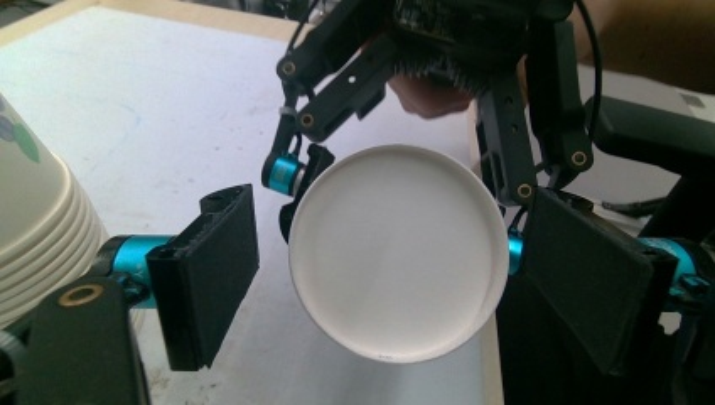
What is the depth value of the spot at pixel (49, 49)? 39.5 centimetres, roughly.
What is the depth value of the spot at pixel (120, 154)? 29.8 centimetres, roughly.
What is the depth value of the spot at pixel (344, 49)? 14.3 centimetres, roughly.
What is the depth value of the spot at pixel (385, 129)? 36.5 centimetres, roughly.
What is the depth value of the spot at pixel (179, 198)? 27.3 centimetres, roughly.
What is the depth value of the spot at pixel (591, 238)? 7.6 centimetres, roughly.
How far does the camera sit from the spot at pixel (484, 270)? 8.8 centimetres or so.
